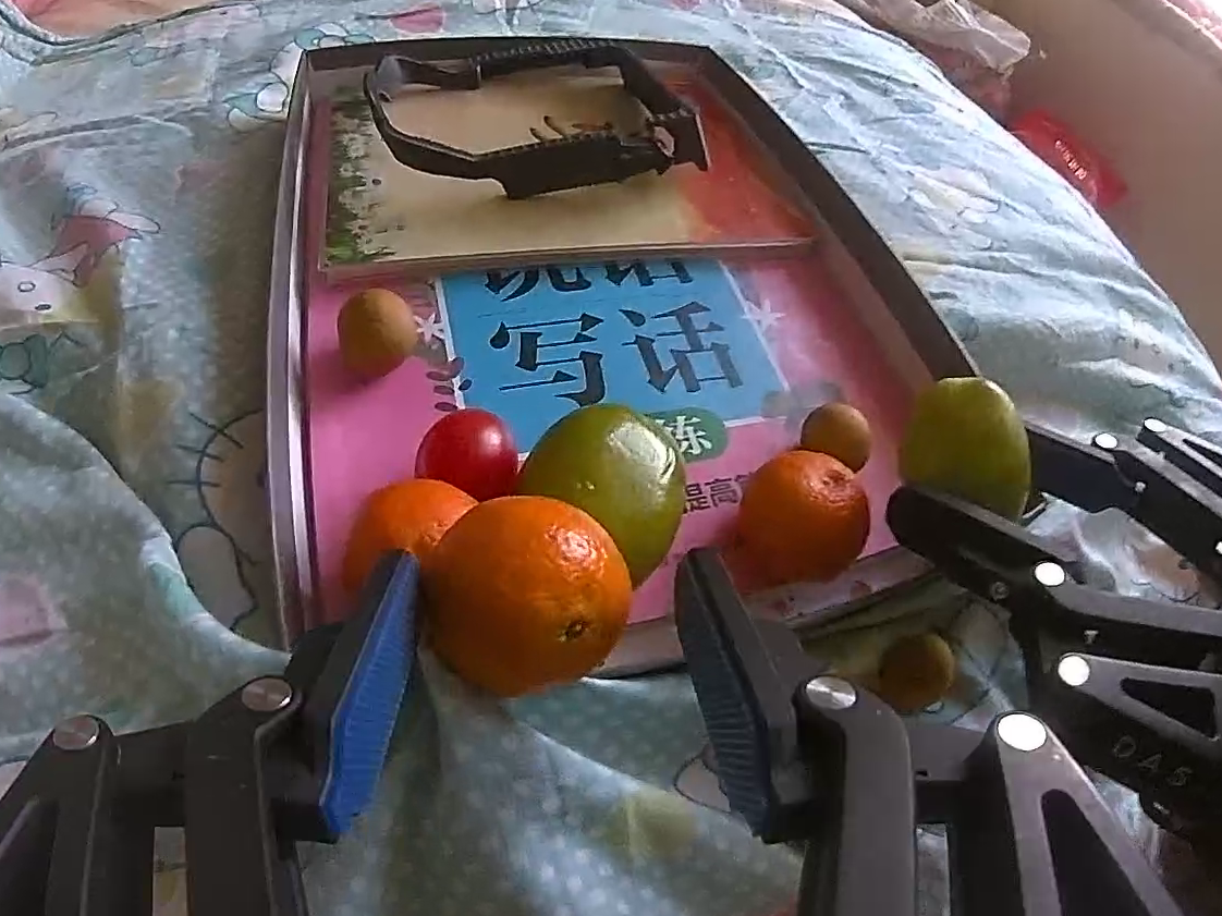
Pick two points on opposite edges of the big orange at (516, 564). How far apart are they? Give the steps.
Real size: about 3.7 cm
Endpoints: (498, 497), (551, 684)
Size in the image = sqrt((551 - 498)^2 + (684 - 497)^2) = 194 px
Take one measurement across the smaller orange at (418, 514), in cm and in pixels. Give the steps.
Real size: about 3.0 cm
Endpoints: (344, 559), (460, 490)
Size in the image = sqrt((460 - 344)^2 + (559 - 490)^2) = 135 px
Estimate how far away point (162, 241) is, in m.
0.23
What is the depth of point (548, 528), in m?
0.12
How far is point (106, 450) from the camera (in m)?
0.17
